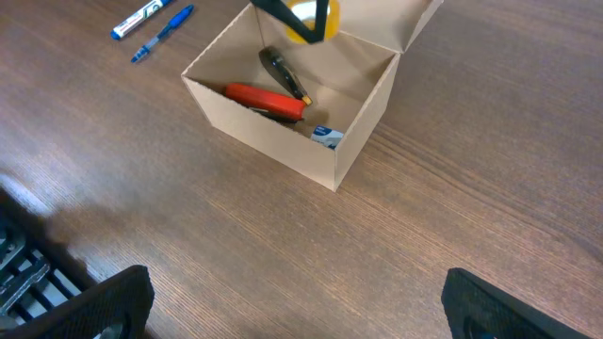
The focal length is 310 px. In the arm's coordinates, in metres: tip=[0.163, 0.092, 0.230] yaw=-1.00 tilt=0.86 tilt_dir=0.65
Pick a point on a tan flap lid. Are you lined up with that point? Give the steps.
Tan flap lid: pixel (386, 22)
Spot straight below the gripper: (318, 301)
Gap right in the picture ≈ 0.083 m
Gap up in the picture ≈ 0.285 m
Picture right, in the arm's axes = (cos(yaw), sin(yaw)) = (cos(-1.00), sin(-1.00)) = (0.540, -0.841)
Picture up, in the arm's axes = (-sin(yaw), cos(yaw)) = (0.841, 0.540)
Move = gap right · picture right + gap up · picture up = 0.083 · (0.540, -0.841) + 0.285 · (0.841, 0.540) = (0.285, 0.084) m
New position = tip + move = (0.163, 0.092) + (0.285, 0.084) = (0.448, 0.176) m
Distance to move = √(0.285² + 0.084²) = 0.297 m
Lined up (within 0.02 m)? 0.297 ≥ 0.02, so no
